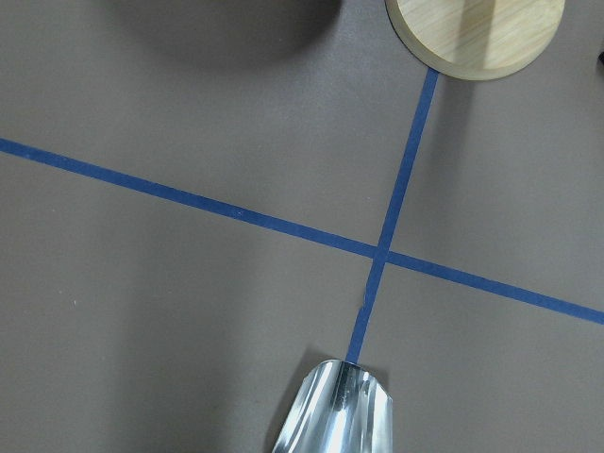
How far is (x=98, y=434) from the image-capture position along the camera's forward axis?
1.098 ft

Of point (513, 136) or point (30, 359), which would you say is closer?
point (30, 359)

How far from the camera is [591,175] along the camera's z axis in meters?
0.365

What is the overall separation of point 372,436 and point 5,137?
0.364 meters

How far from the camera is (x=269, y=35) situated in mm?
354

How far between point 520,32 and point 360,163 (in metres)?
0.168

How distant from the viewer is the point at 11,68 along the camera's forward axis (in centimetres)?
34.1

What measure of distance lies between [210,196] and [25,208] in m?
0.143

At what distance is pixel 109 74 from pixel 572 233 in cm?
39.8

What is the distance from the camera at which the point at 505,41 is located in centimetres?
35.3

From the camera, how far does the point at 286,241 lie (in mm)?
348

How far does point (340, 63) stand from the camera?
356mm

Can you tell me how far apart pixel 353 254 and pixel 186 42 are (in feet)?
0.709

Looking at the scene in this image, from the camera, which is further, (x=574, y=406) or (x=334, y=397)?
(x=574, y=406)

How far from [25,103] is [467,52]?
35.3cm

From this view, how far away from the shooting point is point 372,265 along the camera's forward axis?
0.352m

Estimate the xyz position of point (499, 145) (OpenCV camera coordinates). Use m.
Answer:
(0.163, -0.066, 0.361)

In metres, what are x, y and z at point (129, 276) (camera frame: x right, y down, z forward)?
(-0.135, 0.041, 0.340)

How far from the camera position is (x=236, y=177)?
0.348m

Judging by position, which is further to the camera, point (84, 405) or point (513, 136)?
point (513, 136)

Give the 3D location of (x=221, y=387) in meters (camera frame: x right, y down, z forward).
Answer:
(-0.064, 0.127, 0.342)
